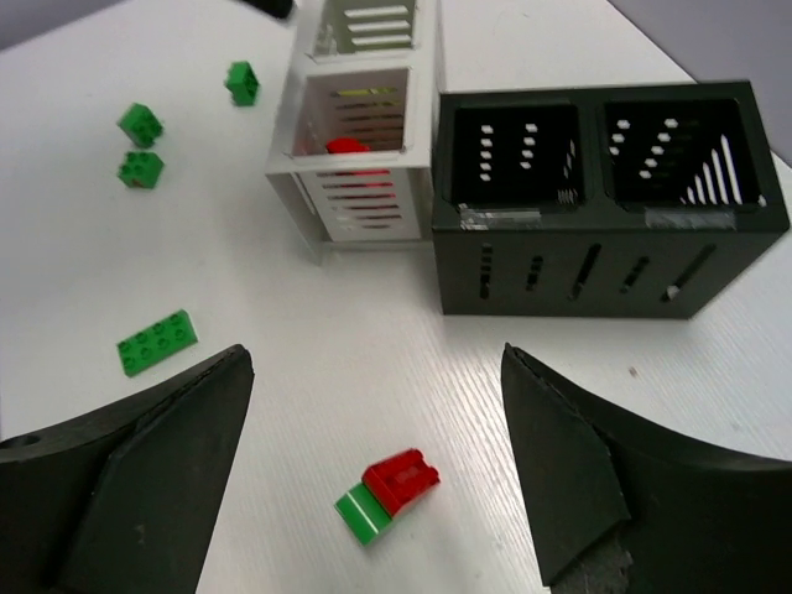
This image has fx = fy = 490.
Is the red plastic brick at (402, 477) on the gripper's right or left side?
right
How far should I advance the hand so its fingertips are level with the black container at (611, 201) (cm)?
13.3 centimeters
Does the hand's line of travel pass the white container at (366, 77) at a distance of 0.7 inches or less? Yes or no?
no
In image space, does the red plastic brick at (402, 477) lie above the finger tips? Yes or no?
no
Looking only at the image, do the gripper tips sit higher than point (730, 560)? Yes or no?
yes
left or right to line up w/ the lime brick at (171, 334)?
left
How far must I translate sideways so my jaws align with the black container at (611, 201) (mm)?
125 millimeters right
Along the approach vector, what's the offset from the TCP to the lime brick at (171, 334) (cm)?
15.7 centimeters
